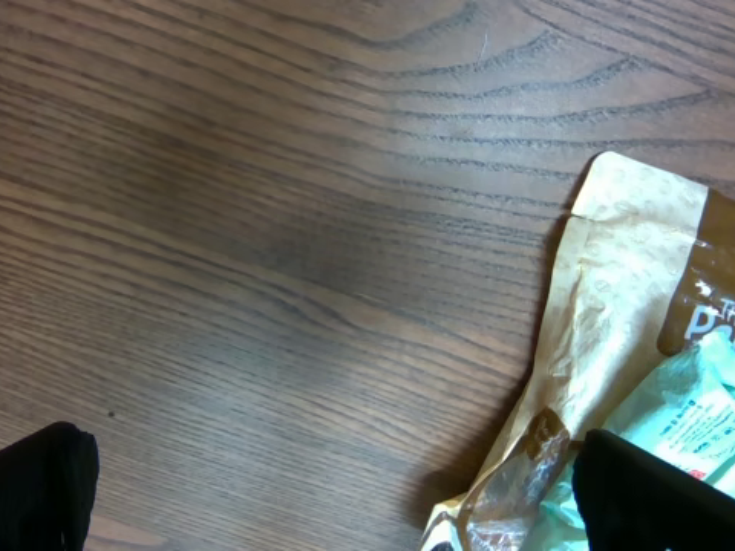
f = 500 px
1. Along the approach axis only, how far from the fingertips to the snack bag at 682,267?
10.1 cm
2. to reach the snack bag at 682,267 do the jaws go right?
yes
